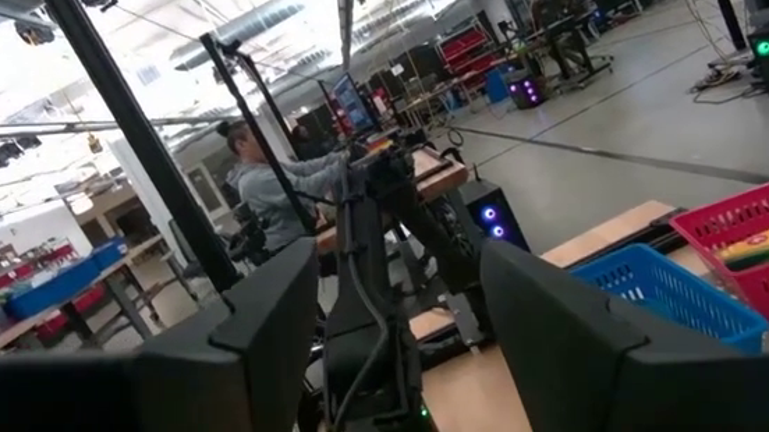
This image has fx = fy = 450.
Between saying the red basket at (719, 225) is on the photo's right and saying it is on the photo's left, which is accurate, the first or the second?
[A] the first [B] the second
A
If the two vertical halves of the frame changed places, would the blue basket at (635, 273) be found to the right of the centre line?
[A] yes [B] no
B
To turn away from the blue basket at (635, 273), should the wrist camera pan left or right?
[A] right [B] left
B
